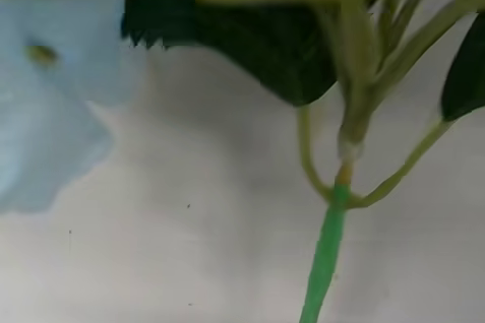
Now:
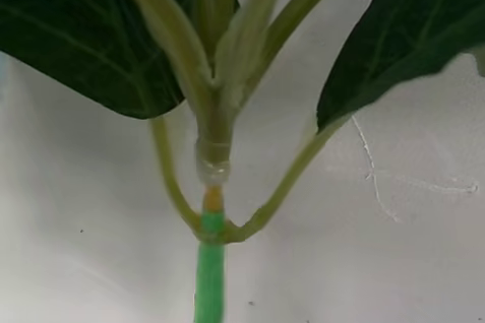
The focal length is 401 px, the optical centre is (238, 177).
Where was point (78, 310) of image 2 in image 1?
[177, 277]
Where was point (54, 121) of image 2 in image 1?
[176, 110]
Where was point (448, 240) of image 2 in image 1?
out of view
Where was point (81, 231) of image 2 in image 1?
[189, 206]
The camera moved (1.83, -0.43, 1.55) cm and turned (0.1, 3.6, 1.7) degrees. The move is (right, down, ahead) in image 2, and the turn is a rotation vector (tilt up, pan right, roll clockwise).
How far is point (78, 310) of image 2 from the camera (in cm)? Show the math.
In image 1: (177, 277)
Lens distortion: small
With the camera's turn undone = (177, 277) rotated by (-0.1, -3.6, -1.7) degrees = (154, 281)
Disparity in x = 154 - 78 = 76 px
Pixels from centre = 154 - 238 = -84 px
Depth = (focal length · move right - pixels from centre · move ahead) / disparity = (401 · 1.83 - (-84) · 1.55) / 76 = (733.83 - (-130.2)) / 76 = 864.03 / 76 = 11.4 cm
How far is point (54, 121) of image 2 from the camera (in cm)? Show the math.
In image 1: (176, 110)
Lens distortion: small
With the camera's turn undone = (176, 110) rotated by (-0.1, -3.6, -1.7) degrees = (148, 112)
Disparity in x = 148 - 54 = 94 px
Pixels from centre = 148 - 238 = -90 px
Depth = (focal length · move right - pixels from centre · move ahead) / disparity = (401 · 1.83 - (-90) · 1.55) / 94 = (733.83 - (-139.5)) / 94 = 873.33 / 94 = 9.3 cm
